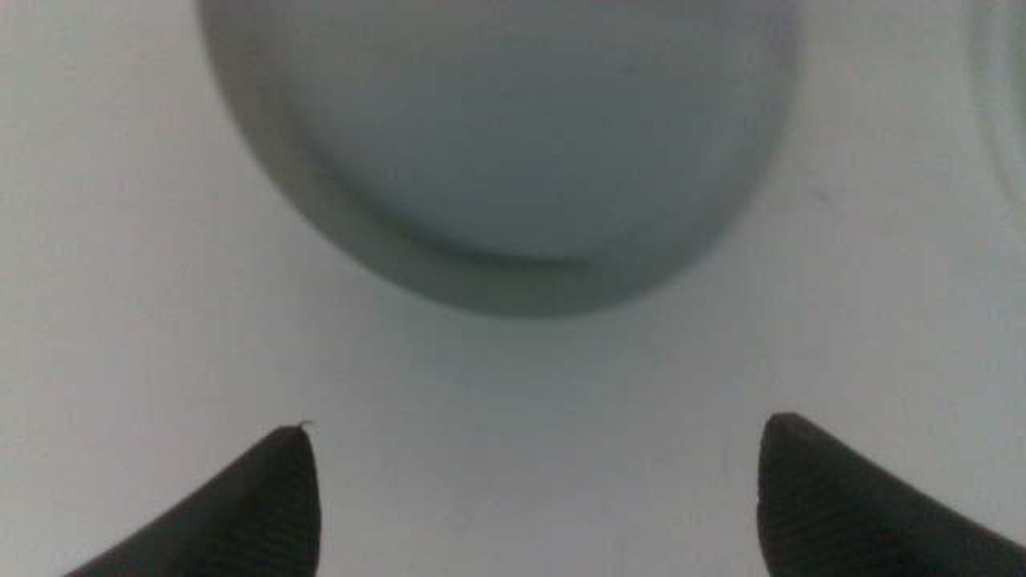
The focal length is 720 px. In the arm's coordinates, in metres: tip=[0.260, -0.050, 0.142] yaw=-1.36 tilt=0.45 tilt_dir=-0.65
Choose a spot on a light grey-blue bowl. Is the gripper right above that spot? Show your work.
Light grey-blue bowl: pixel (505, 130)
Where the gripper would land: (397, 362)
Offset right in the picture: about 0.039 m
Offset up in the picture: about 0.074 m
Picture right, in the arm's axes = (cos(yaw), sin(yaw)) = (cos(-1.36), sin(-1.36)) = (0.209, -0.978)
Picture up, in the arm's axes = (-sin(yaw), cos(yaw)) = (0.978, 0.209)
Move = offset right * picture right + offset up * picture up = 0.039 * (0.209, -0.978) + 0.074 * (0.978, 0.209) = (0.081, -0.023) m
New position = tip + move = (0.260, -0.050) + (0.081, -0.023) = (0.341, -0.073) m
Distance to move = sqrt(0.081^2 + (-0.023)^2) = 0.084 m
Lined up (within 0.02 m)? 0.084 >= 0.02, so no
